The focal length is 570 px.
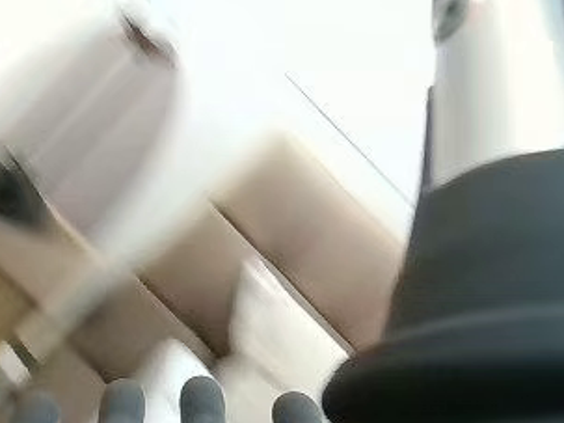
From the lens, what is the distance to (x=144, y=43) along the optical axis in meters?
1.16

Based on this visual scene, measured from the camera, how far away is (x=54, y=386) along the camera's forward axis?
0.87m

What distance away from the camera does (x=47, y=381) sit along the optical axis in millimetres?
869

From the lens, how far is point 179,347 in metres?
1.03
